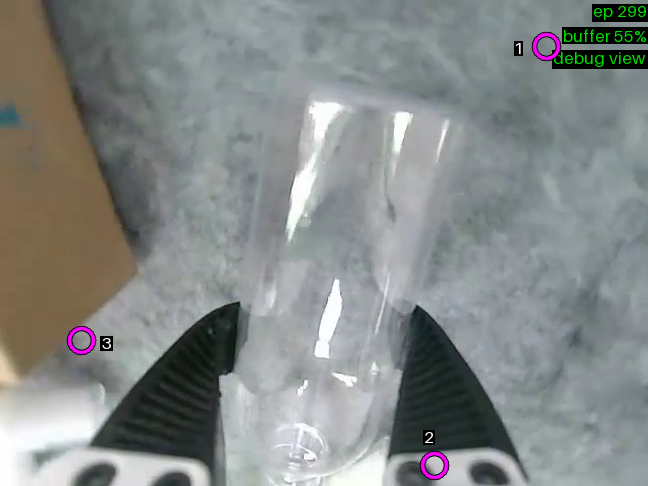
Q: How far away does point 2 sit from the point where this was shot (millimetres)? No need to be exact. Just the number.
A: 78
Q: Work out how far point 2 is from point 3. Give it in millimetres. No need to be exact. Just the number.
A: 121
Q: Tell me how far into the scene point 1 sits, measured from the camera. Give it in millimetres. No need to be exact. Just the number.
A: 116
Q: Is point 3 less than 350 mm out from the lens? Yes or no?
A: yes
